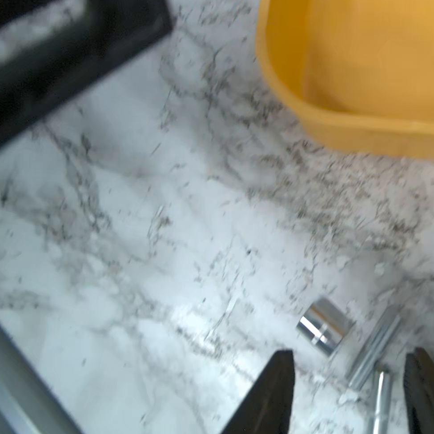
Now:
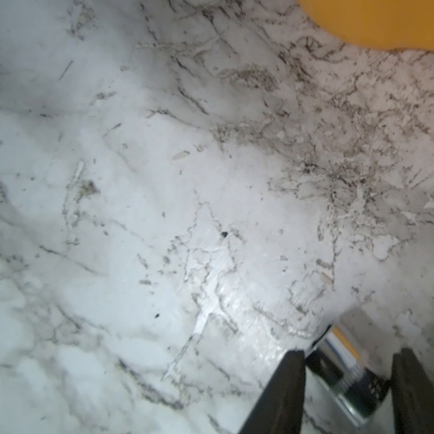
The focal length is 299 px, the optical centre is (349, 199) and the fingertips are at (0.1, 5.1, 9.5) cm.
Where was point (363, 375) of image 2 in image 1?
[326, 332]
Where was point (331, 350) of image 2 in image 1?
[309, 321]
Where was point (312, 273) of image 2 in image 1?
[300, 276]
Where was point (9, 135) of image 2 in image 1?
[115, 186]
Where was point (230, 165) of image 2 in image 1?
[254, 211]
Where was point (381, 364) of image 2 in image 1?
[337, 329]
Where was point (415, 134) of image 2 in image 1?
[362, 198]
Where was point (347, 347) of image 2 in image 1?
[319, 319]
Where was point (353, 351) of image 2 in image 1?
[322, 321]
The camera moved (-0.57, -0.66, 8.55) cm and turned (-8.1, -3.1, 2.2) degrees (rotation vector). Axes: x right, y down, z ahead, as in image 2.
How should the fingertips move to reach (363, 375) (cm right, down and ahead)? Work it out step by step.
Match in image 1: (326, 332)
Lens distortion: small
With the camera's turn undone = (326, 332) rotated by (8.1, 3.1, -2.2) degrees = (347, 284)
Parallax in y = 284 - 375 = -91 px
Pixels from centre = 284 - 199 = 85 px
Depth = (focal length · move down - pixels from centre · move ahead) / parallax = (299 · (-0.66) - 85 · 8.55) / (-91) = (-197.34 - 726.75) / (-91) = -924.09 / (-91) = 10.2 cm
Right of the camera ≈ 0.5 cm
Down from the camera ≈ 5.6 cm
Offset = (right, down, depth) - fingertips = (0.5, 5.6, 10.2) - (0.1, 5.1, 9.5) = (0.4, 0.5, 0.7) cm
Between the fingers? yes
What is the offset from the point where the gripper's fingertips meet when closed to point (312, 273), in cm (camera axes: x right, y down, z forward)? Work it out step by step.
Match in image 1: (300, 276)
Lens distortion: small, but non-square pixels can throw off triangulation
Depth ≈ 11.2 cm
Right of the camera ≈ -1.4 cm
Down from the camera ≈ 2.6 cm
Offset = (right, down, depth) - fingertips = (-1.4, 2.6, 11.2) - (0.1, 5.1, 9.5) = (-1.5, -2.5, 1.7) cm
Between the fingers? no
